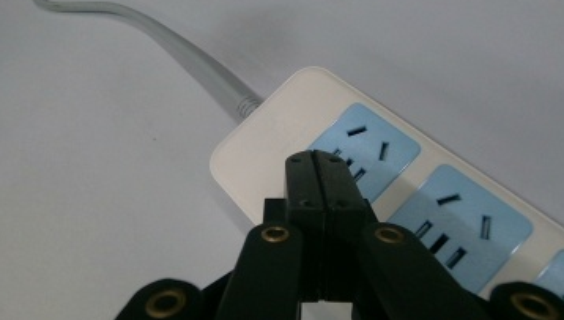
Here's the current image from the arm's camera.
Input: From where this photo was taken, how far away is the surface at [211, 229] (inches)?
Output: approx. 6.6 in
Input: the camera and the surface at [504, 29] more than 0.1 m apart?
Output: yes
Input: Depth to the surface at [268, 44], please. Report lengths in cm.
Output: approx. 20.7 cm
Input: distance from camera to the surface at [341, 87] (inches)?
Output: approx. 5.8 in
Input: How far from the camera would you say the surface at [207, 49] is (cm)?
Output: approx. 22.1 cm
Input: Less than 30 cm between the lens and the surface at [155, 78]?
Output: yes
